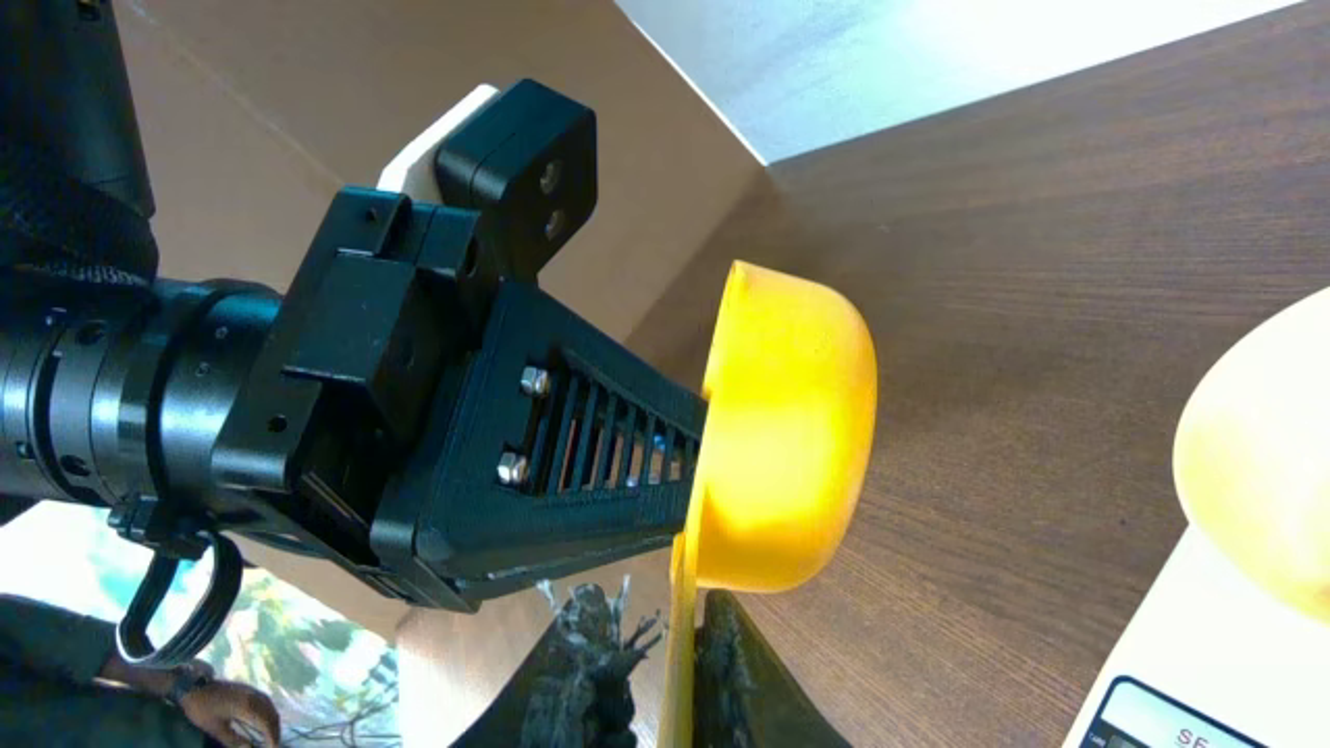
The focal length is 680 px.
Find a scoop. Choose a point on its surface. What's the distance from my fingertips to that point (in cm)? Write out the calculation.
Where the fingertips would meet: at (657, 620), depth ≈ 9.5 cm
Scoop: at (792, 362), depth ≈ 11.3 cm
Forward = object depth - fingertip depth = 11.3 - 9.5 = 1.8 cm
Right of the fingertips ≈ 2.3 cm
Down from the fingertips ≈ -3.7 cm
Total distance = sqrt(forward^2 + right^2 + down^2) = sqrt(1.8^2 + 2.3^2 + (-3.7)^2) = 4.7 cm
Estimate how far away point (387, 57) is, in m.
0.786
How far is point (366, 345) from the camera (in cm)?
11.6
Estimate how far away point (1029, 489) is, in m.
0.326
